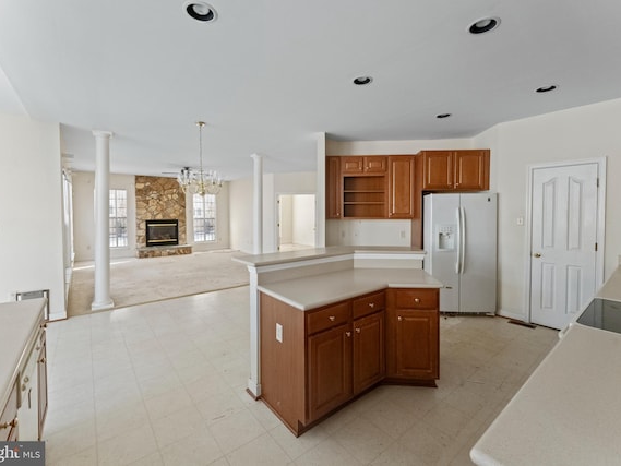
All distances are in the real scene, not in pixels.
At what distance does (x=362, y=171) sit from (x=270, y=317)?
2.90 metres

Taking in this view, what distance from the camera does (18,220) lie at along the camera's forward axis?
3.86m

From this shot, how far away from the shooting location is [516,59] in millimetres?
2254

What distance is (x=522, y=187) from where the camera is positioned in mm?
3725

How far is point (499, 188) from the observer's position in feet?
13.0

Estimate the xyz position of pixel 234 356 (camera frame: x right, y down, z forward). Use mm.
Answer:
(-786, 1278, 3054)

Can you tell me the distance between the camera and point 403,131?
407 cm

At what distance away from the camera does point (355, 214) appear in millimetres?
4513

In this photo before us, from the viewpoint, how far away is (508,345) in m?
3.12

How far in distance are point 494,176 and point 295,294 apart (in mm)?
3489

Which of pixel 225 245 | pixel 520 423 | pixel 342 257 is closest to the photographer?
pixel 520 423

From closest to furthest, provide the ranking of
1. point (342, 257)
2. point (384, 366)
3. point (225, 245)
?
point (384, 366) < point (342, 257) < point (225, 245)

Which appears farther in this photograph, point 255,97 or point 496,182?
point 496,182

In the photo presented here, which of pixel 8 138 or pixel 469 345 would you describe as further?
pixel 8 138

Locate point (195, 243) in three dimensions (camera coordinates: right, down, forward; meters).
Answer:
(-4.04, 0.39, 10.48)

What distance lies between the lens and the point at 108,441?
1.93m

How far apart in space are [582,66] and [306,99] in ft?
7.91

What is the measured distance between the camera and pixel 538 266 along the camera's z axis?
11.9 feet

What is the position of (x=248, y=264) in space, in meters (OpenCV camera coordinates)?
(-0.49, 0.25, 2.35)

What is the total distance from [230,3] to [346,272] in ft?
7.44

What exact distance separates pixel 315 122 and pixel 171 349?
320 centimetres

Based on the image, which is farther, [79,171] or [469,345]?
[79,171]

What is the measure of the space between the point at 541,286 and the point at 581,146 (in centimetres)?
171
